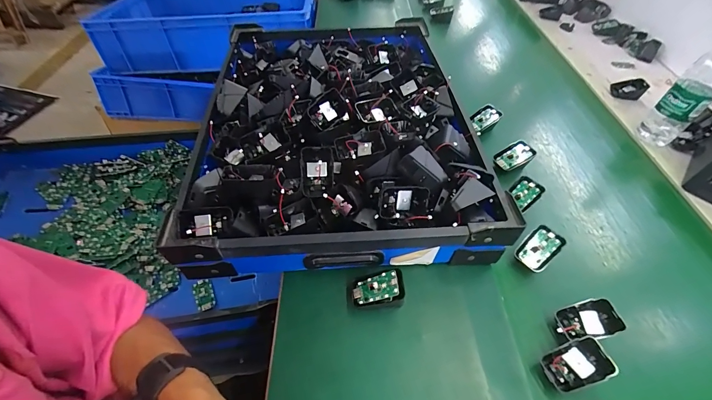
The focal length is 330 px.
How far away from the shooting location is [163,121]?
3.933 feet

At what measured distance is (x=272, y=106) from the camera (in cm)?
55.5

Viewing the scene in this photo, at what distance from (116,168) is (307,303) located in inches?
23.60

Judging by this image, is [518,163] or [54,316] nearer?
[54,316]

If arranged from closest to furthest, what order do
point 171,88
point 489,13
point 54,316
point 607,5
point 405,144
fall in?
point 54,316 → point 405,144 → point 171,88 → point 607,5 → point 489,13

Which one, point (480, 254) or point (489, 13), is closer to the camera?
point (480, 254)

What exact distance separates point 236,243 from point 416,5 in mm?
1137

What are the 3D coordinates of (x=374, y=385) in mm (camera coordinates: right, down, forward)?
(20, 212, 380)

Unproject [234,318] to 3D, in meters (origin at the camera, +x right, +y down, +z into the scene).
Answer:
(-0.185, 0.179, 0.501)

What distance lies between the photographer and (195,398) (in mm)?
260

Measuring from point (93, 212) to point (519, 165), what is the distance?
33.25 inches

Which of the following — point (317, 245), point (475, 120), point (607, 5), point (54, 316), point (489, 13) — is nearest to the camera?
point (54, 316)

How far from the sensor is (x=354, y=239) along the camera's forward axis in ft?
1.363

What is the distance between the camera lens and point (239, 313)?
0.496m

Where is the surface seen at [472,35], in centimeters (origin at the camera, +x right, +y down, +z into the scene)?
(76.3, -108.4, 222.4)

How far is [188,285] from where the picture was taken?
60.5 centimetres

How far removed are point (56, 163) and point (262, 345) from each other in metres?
0.624

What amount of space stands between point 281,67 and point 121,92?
2.642 feet

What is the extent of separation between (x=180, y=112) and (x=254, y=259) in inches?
35.53

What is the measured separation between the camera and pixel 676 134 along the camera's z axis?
0.696 m

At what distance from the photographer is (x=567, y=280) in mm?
464

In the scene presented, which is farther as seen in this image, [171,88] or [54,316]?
[171,88]

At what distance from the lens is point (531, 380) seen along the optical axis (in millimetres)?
401
